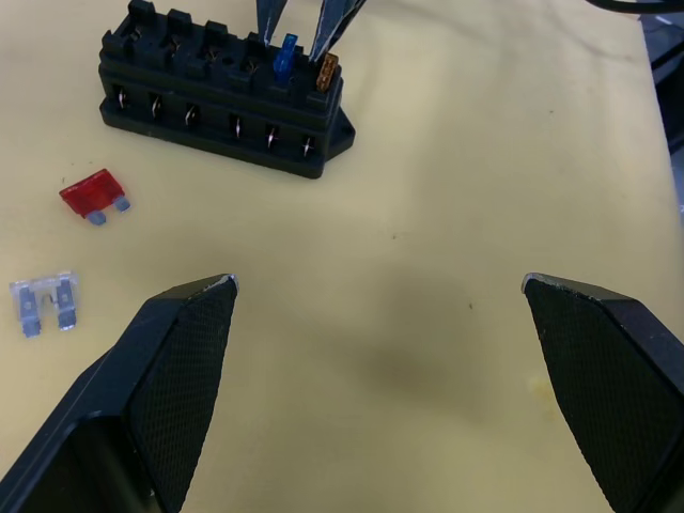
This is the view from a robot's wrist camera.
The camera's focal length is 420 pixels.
- how far apart the red fuse located at (93, 196) and the spot at pixel (415, 227)
Report lengths in inches.
- roughly 5.1 inches
- How far is the red fuse located at (93, 196) from me, looking through this camera in inches?
- roughly 6.2 inches
- Tell me if the spot at pixel (415, 227) is beyond 4 inches from the camera. Reply YES or NO.
- YES
- whether the spot at pixel (633, 41) is farther from the viewer than the spot at pixel (575, 405)
Reply YES or NO.
- YES
- Which is the far one, the spot at pixel (252, 155) or the spot at pixel (445, 131)?
- the spot at pixel (445, 131)
- Say the depth of the spot at pixel (652, 76). Report lengths in inches.
- roughly 10.9 inches
- What's the range from the camera to the spot at pixel (448, 60) in inches?
- roughly 9.9 inches
